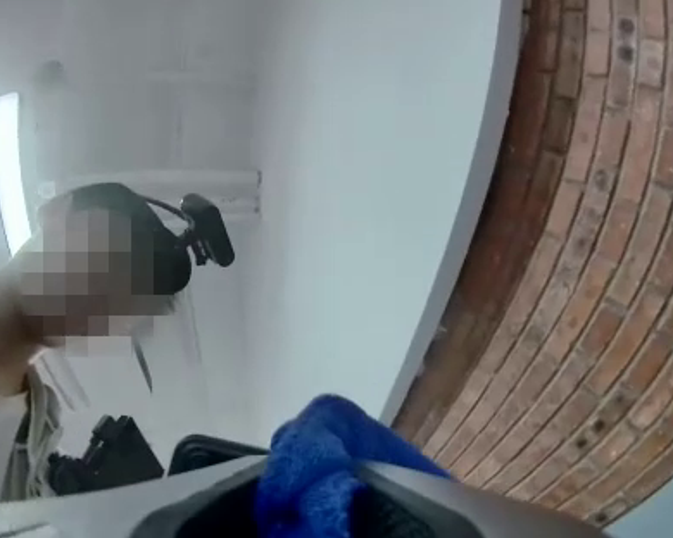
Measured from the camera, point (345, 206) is 0.87 m away.
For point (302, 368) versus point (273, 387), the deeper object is point (273, 387).
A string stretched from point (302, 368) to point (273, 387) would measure 0.60 m.
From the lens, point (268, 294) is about 1.57 m away.
